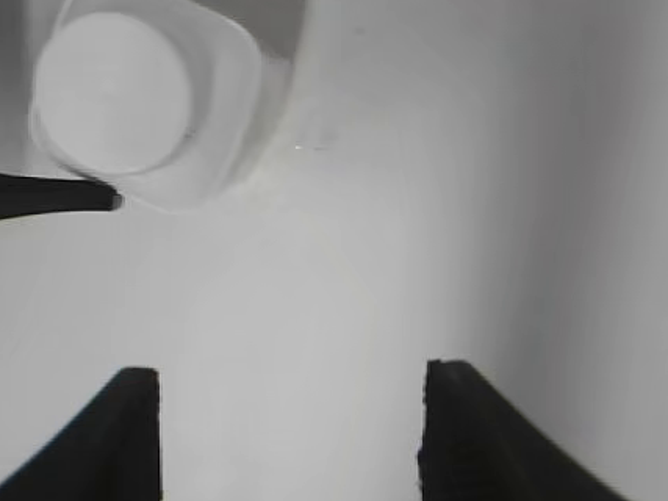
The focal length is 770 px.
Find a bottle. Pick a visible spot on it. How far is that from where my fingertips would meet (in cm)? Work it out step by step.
Where the fingertips would meet: pixel (291, 422), depth ~ 12.1 cm
Bottle: pixel (227, 86), depth ~ 20.3 cm
Forward = object depth - fingertip depth = 20.3 - 12.1 = 8.2 cm
Right of the fingertips ~ -1.8 cm
Down from the fingertips ~ -7.1 cm
Straight-line distance = sqrt(forward**2 + right**2 + down**2) = sqrt(8.2**2 + (-1.8)**2 + (-7.1)**2) = 11.0 cm
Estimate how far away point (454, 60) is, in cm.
29.0
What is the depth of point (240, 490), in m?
0.340
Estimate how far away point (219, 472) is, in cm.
33.9
